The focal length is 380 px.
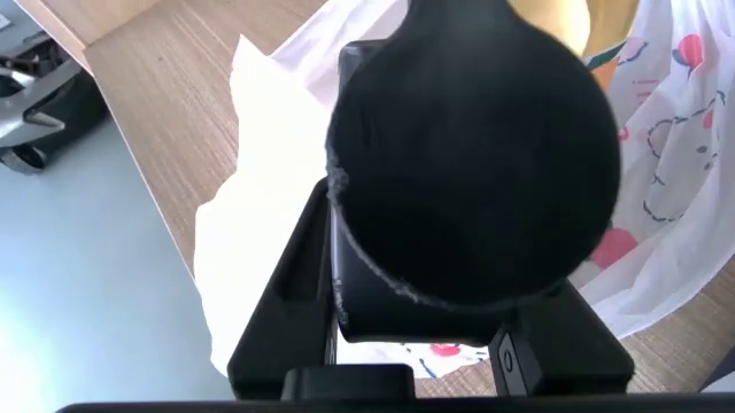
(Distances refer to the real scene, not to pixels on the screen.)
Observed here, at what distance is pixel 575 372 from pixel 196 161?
12.35 inches

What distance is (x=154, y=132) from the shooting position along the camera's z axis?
347 mm

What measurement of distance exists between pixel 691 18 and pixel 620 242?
6.12 inches

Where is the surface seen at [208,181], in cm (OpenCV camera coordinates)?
(-12.8, -1.7, 29.9)

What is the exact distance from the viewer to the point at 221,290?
6.98 inches

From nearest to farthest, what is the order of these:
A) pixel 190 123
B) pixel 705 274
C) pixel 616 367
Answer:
pixel 616 367, pixel 705 274, pixel 190 123

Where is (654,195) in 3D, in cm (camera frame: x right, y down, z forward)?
(16.1, -0.4, 20.8)

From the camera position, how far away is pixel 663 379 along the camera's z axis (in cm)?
17.0

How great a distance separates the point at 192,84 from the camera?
0.38m

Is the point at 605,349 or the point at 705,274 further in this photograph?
the point at 705,274

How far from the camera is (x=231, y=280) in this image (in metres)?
0.17

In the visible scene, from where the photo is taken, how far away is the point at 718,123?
20.3 cm

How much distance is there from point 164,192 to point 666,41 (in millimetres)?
386

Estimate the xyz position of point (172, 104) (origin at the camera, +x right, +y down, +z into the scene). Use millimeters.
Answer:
(-192, -97, 364)

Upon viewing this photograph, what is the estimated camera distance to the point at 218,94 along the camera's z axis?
35.9cm

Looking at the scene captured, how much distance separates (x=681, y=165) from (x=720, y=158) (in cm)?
1.9

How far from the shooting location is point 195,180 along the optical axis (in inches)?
11.90

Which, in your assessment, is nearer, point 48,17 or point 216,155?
point 216,155

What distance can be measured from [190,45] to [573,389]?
475 mm

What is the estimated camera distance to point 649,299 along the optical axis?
0.493ft

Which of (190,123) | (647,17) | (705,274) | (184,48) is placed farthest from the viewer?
(184,48)

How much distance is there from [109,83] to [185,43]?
9.4 cm
